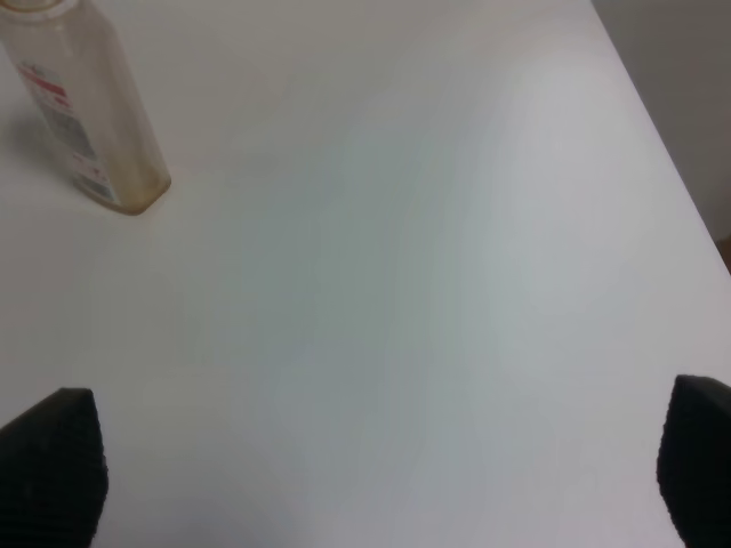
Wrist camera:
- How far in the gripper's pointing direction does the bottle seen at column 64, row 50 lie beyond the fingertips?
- Approx. 247mm.
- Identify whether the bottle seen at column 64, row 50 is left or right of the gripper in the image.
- left
